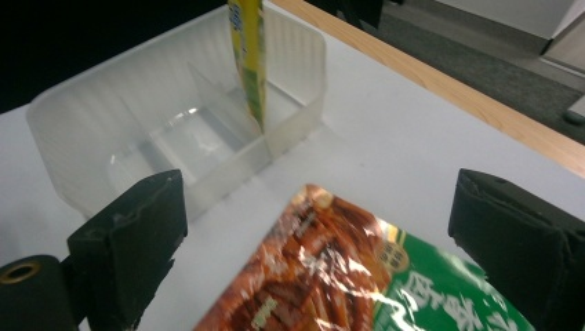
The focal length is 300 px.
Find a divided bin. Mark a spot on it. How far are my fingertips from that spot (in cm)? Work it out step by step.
Where the fingertips would meet: at (315, 182), depth ~ 11.2 cm
Divided bin: at (146, 116), depth ~ 32.2 cm
Ahead = object depth - fingertip depth = 32.2 - 11.2 = 21.0 cm
Right of the fingertips ~ -16.5 cm
Down from the fingertips ~ -5.9 cm
Total distance = sqrt(ahead**2 + right**2 + down**2) = sqrt(21.0**2 + (-16.5)**2 + (-5.9)**2) = 27.4 cm
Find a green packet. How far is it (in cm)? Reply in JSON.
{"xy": [340, 272], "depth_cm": 22.0}
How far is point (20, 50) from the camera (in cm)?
92.2
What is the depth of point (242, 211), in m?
0.272
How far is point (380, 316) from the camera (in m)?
0.200
